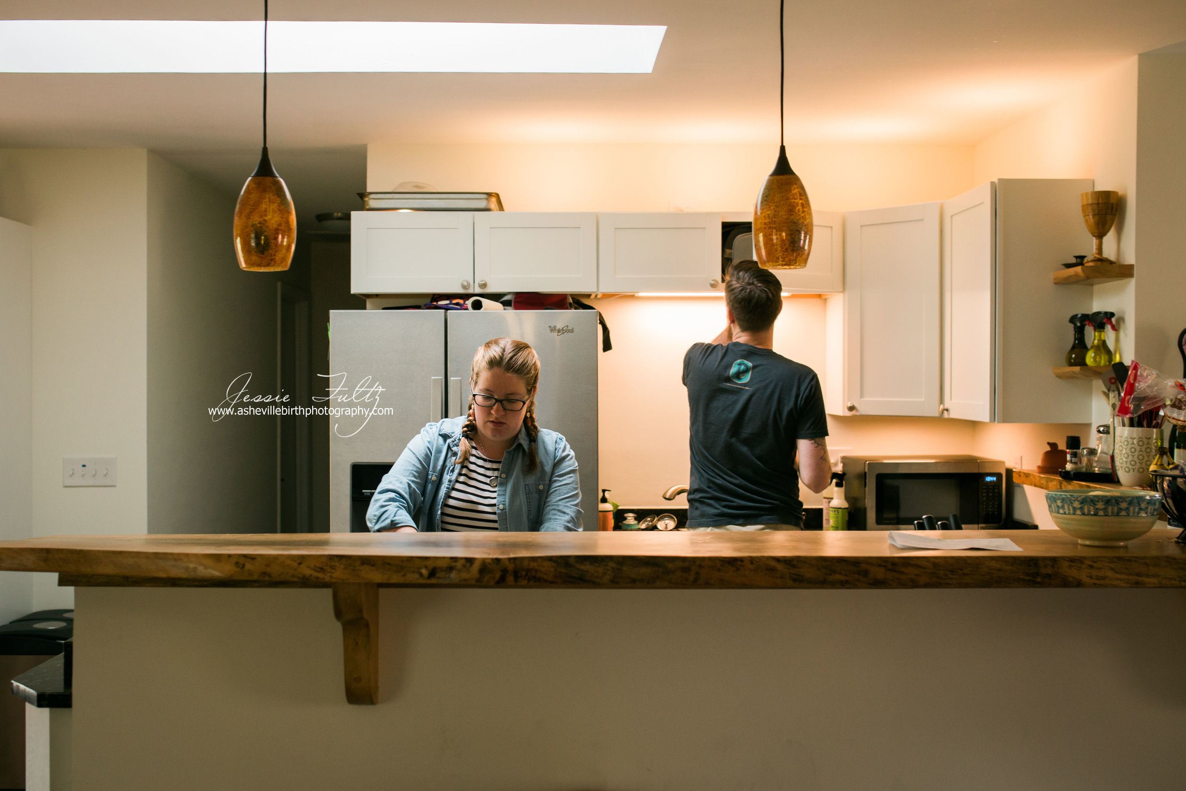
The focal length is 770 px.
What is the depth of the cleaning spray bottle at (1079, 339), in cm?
263.1
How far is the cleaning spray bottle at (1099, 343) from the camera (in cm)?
254.5
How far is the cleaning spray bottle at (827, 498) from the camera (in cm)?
330.3
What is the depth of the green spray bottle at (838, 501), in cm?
311.7
